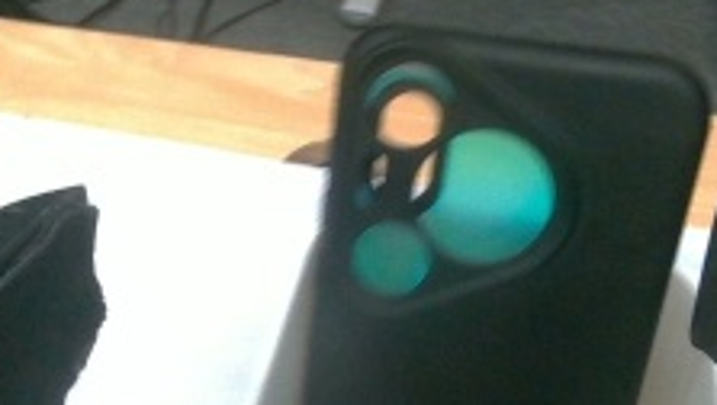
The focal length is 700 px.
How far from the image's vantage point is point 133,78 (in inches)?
15.18

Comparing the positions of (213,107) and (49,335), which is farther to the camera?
(213,107)

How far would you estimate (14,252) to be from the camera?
0.075m

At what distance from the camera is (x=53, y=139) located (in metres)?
0.326

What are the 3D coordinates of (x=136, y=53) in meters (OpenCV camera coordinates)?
(-0.130, -0.088, 0.400)

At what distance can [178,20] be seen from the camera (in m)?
1.432

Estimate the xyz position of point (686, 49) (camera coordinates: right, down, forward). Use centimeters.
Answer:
(63.8, -29.9, 138.5)

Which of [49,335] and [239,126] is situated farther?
[239,126]

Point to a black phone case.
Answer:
(496, 319)

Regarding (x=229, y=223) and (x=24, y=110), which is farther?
(x=24, y=110)

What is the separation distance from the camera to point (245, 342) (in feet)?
0.853

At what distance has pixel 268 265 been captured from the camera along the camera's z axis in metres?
0.282

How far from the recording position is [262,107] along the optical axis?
37.0 centimetres

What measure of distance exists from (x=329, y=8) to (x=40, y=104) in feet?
3.784

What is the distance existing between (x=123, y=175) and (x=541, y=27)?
4.139 feet

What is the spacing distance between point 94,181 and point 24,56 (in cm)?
13.9

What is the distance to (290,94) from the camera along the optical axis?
0.377 m
